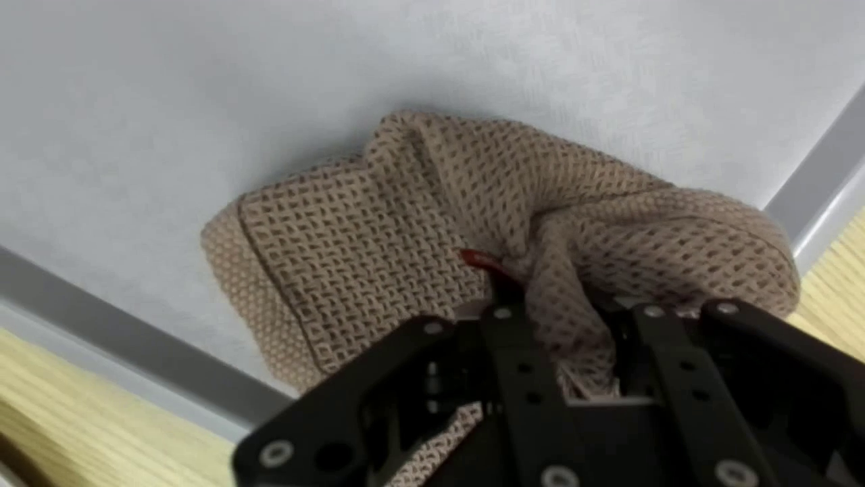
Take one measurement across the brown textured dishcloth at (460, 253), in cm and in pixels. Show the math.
Real span ≈ 18.3 cm
Endpoints: (204, 250), (790, 257)
Apparent span = sqrt((790 - 204)^2 + (257 - 250)^2) = 586 px
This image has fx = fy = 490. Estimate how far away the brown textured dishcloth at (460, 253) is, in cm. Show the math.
Depth = focal length * real span / apparent span = 490 * 18.3 / 586 = 15.3 cm
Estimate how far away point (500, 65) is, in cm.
17.8
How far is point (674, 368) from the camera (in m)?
0.094
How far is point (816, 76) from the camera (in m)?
0.179
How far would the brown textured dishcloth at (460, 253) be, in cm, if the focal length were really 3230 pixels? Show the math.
Depth = focal length * real span / apparent span = 3230 * 18.3 / 586 = 100.9 cm
